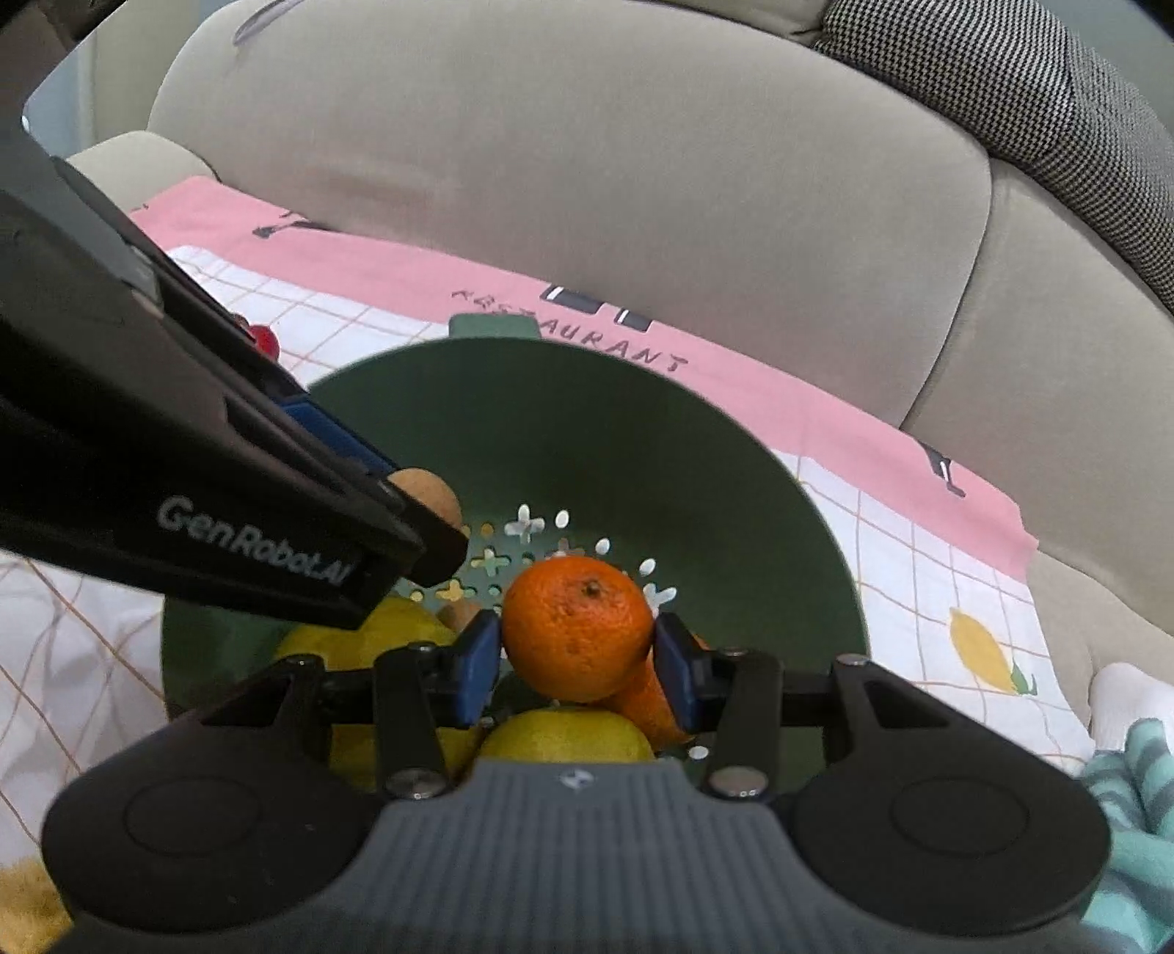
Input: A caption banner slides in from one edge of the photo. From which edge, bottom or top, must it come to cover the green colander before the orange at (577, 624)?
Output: top
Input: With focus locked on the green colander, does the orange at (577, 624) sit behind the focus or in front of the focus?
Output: in front of the focus
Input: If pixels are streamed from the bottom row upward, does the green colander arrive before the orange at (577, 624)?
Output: no
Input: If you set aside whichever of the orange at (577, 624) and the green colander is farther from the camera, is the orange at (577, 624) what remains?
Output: yes
